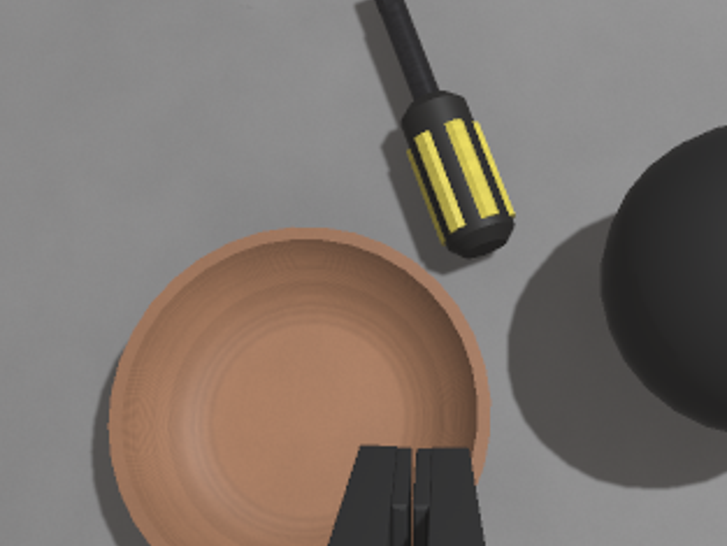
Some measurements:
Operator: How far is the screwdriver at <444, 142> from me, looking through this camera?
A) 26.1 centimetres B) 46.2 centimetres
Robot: A
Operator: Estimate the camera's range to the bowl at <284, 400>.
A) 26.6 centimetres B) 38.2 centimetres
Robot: A
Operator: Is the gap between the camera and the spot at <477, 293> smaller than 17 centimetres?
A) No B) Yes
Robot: A
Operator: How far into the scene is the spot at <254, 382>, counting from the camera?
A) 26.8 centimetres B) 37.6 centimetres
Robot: A
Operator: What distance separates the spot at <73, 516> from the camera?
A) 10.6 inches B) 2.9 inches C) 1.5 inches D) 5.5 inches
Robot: A
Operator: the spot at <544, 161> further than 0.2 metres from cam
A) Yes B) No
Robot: A
